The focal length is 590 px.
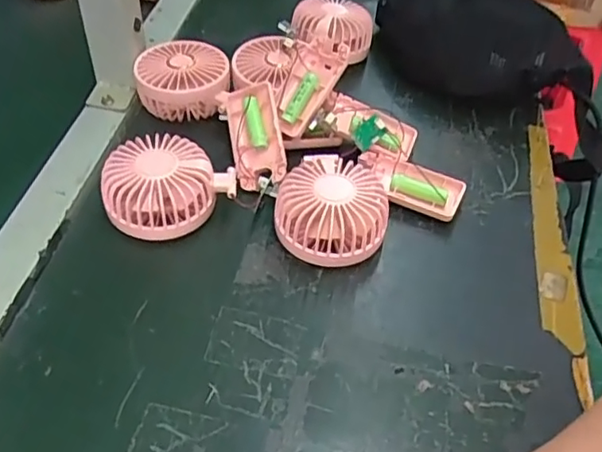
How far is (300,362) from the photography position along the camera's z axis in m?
0.400

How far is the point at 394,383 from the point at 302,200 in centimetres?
14.7

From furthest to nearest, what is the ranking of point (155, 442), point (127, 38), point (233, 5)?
point (233, 5) → point (127, 38) → point (155, 442)

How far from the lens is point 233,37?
2.221ft

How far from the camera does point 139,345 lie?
40.3cm

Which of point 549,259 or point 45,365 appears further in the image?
point 549,259

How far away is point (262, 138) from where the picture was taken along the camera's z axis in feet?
1.675

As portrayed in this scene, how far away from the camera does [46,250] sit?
45.0 centimetres

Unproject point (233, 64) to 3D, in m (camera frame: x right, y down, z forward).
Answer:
(-0.064, -0.153, 0.563)

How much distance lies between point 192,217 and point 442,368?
217 millimetres

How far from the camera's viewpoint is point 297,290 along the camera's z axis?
0.443m

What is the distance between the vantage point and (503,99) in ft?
1.938

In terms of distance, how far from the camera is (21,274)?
0.433 metres

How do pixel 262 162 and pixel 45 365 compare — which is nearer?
pixel 45 365

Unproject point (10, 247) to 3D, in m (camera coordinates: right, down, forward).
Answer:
(-0.217, 0.016, 0.444)

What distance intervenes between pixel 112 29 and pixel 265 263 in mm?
268

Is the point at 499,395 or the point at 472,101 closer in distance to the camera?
the point at 499,395

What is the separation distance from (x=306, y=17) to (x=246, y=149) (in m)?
0.191

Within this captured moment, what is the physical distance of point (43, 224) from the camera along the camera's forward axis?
1.523 feet

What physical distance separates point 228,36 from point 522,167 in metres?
0.355

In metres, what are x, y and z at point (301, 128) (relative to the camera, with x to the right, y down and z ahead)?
(0.001, -0.086, 0.522)

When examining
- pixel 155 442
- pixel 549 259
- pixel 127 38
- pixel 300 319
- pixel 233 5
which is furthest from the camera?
pixel 233 5

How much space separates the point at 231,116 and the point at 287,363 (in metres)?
0.237
